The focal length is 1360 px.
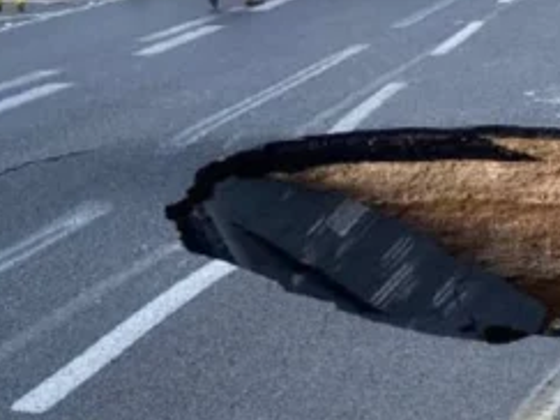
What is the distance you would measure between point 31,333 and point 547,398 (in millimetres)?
2297

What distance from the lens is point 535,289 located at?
9559mm

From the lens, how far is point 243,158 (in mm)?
9627

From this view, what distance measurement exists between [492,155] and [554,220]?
0.61 meters

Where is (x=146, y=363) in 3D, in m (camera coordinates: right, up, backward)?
(-0.57, -0.65, -5.74)

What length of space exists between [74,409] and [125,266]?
193 cm

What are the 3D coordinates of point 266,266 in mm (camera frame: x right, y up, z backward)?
(-88, -343, -8297)

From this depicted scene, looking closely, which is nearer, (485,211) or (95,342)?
(95,342)

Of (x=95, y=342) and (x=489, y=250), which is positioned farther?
(x=489, y=250)

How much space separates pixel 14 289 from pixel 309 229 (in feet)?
8.95

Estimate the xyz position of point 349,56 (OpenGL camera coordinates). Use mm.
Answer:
(707, 1581, -14042)

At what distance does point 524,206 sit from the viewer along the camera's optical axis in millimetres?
9465

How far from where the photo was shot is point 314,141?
9914 mm

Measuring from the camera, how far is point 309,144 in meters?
9.90

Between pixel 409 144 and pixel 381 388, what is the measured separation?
4415 millimetres

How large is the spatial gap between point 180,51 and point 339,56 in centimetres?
225

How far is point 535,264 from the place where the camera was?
9.53 m

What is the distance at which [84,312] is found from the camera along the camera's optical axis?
6.39m

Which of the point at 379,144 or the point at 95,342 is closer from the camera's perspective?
the point at 95,342

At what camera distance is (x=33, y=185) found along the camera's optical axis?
8992mm

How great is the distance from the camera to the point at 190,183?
898 cm
